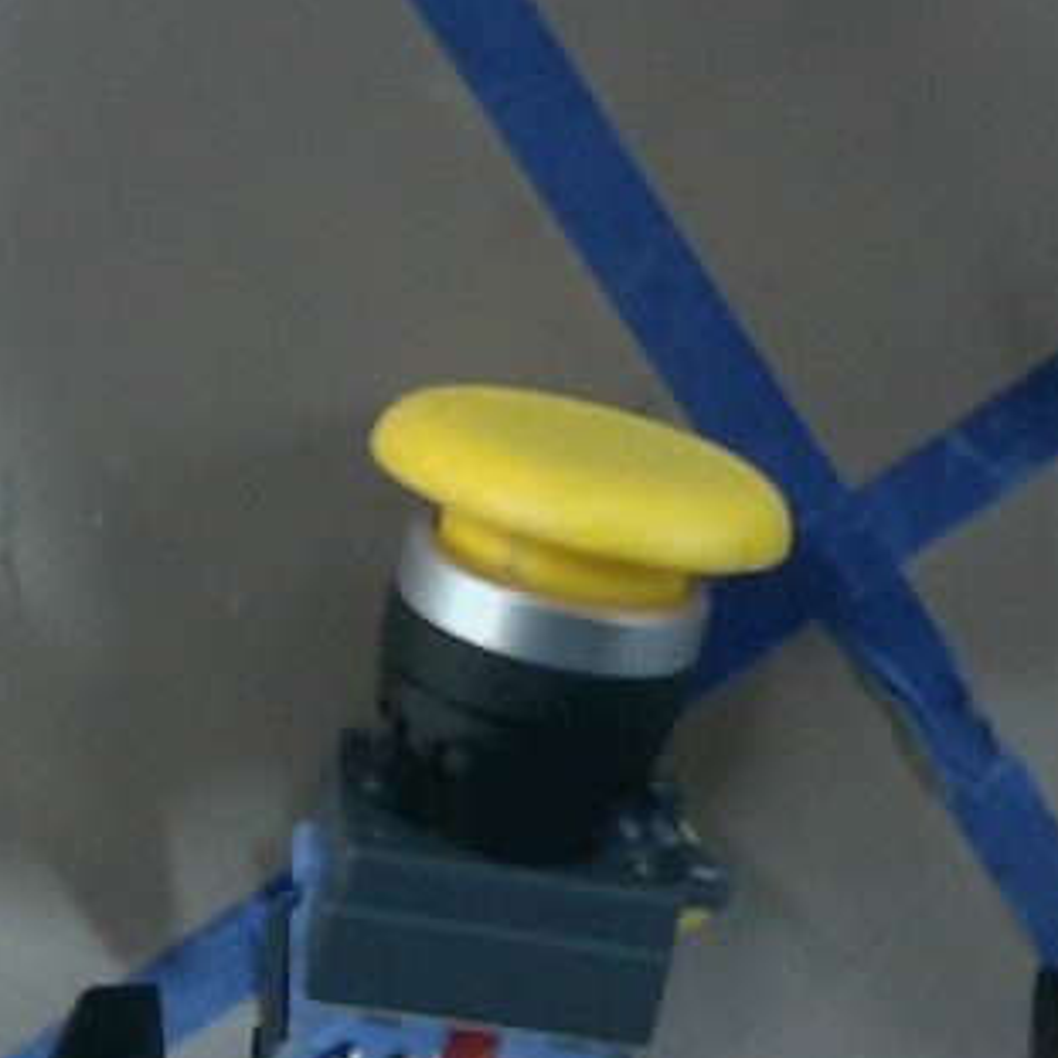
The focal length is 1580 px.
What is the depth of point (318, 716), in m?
0.167
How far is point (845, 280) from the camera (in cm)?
16.4
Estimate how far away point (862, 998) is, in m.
0.180
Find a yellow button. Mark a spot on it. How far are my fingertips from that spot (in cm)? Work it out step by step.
Where the fingertips would meet: at (587, 1028), depth ~ 16.0 cm
Yellow button: at (586, 505), depth ~ 13.3 cm
Forward = object depth - fingertip depth = 13.3 - 16.0 = -2.7 cm
Right of the fingertips ~ -0.2 cm
Down from the fingertips ~ -5.4 cm
Total distance = sqrt(forward**2 + right**2 + down**2) = sqrt((-2.7)**2 + (-0.2)**2 + (-5.4)**2) = 6.0 cm
